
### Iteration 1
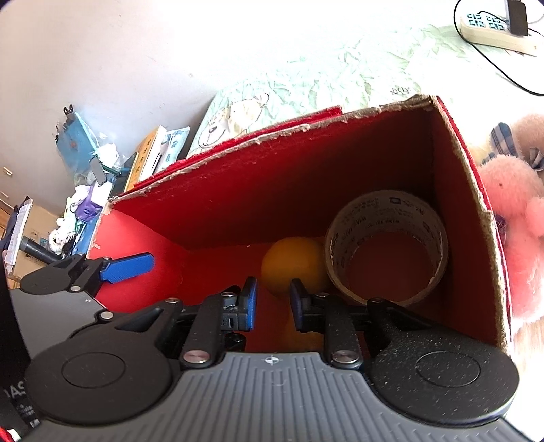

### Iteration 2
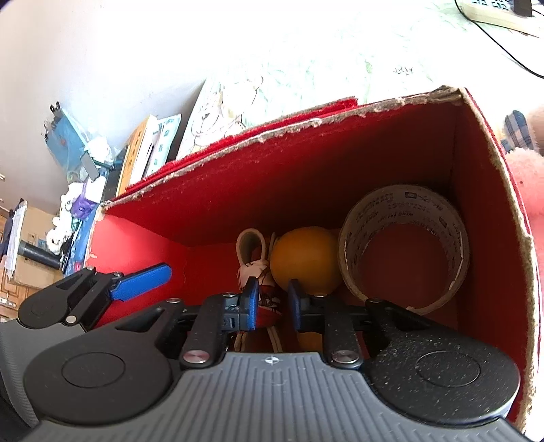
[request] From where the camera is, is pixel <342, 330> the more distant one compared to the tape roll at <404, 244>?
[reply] no
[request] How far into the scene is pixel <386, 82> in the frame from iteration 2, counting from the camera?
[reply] 25.7 centimeters
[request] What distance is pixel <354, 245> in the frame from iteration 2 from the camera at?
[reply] 17.1 centimeters
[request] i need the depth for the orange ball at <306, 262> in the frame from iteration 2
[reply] 16.7 centimeters
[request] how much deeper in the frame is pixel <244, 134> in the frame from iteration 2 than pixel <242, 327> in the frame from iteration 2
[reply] 3.7 centimeters
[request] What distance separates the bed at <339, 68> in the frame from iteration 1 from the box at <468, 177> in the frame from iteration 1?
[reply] 38.9 centimeters
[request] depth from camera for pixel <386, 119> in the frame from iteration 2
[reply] 10.0 centimeters
